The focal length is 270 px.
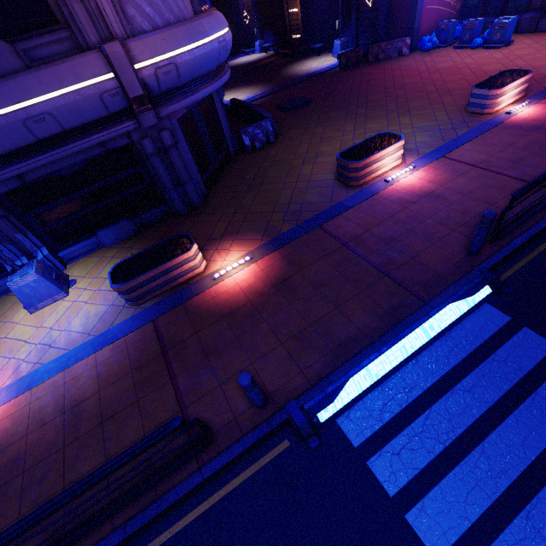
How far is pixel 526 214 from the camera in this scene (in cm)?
649

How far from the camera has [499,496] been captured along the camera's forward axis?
3.56m

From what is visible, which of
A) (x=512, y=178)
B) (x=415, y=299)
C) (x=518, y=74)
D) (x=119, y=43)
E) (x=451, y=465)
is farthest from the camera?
(x=518, y=74)

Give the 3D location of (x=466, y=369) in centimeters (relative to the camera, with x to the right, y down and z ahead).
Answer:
(330, 165, 466)

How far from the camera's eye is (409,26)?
56.6ft

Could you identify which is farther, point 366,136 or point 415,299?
point 366,136

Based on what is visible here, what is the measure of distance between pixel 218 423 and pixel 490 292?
5785mm

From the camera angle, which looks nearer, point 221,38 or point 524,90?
point 221,38

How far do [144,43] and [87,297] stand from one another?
6559mm

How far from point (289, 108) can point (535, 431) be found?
16.0 meters

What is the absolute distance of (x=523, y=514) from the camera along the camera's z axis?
135 inches

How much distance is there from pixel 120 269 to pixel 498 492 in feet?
26.8

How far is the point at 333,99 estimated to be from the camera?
14828 mm

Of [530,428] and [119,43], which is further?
[119,43]

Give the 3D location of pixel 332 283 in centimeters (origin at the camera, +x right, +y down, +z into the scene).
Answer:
(136, 24, 626)

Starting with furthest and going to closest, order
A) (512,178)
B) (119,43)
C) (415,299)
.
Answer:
(512,178)
(119,43)
(415,299)

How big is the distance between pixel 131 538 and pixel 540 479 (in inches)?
226

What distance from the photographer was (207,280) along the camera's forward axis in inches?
281

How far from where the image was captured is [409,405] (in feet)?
14.7

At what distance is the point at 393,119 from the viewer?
11578 mm

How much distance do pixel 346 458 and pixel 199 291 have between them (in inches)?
186

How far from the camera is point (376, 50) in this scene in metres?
17.9

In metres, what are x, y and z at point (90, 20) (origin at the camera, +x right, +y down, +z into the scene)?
(-4.08, -5.64, 6.08)
